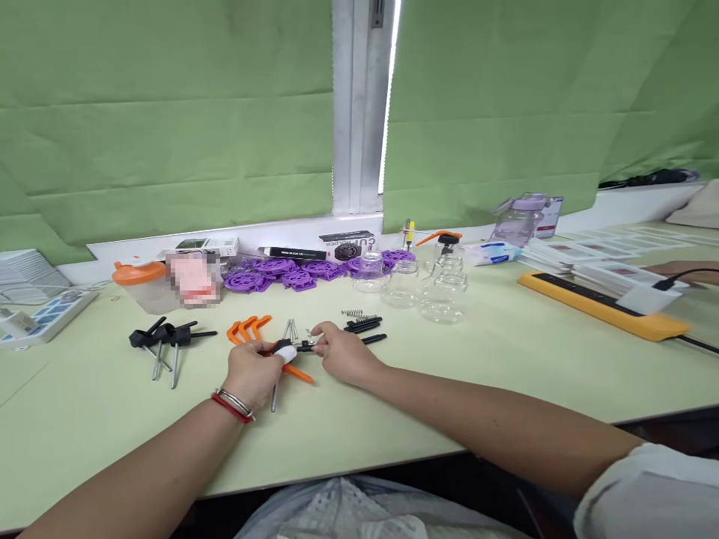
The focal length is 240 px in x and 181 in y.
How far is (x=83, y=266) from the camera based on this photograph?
0.507m

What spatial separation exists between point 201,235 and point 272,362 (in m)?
0.482

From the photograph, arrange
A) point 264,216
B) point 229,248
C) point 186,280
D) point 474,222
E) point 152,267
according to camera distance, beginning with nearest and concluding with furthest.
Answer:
1. point 152,267
2. point 186,280
3. point 229,248
4. point 264,216
5. point 474,222

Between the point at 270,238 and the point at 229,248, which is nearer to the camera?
the point at 229,248

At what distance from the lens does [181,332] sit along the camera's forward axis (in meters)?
0.344

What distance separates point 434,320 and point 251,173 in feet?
1.901

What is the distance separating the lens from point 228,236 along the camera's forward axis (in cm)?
58.7

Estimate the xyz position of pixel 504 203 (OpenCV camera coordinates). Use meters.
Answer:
(0.380, -0.238, 0.762)

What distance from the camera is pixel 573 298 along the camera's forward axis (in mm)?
551

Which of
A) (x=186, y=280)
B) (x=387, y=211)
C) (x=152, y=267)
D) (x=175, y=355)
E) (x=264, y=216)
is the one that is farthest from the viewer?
(x=387, y=211)

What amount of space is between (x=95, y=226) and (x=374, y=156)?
76.1 centimetres

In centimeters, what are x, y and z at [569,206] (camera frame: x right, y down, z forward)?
(63.3, -26.2, 92.0)

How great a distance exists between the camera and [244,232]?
617 mm

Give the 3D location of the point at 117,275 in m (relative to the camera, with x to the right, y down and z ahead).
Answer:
(-0.460, 0.016, 0.367)

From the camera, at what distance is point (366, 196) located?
2.456 ft

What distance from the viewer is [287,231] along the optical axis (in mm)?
665

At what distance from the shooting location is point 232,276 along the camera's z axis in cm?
56.0

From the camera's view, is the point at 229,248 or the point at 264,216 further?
the point at 264,216

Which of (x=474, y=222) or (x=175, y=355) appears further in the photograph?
(x=474, y=222)

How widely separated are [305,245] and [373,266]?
0.230 m

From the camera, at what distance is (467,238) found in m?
0.924

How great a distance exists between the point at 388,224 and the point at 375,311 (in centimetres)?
38.1

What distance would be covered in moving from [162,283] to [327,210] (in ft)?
1.604
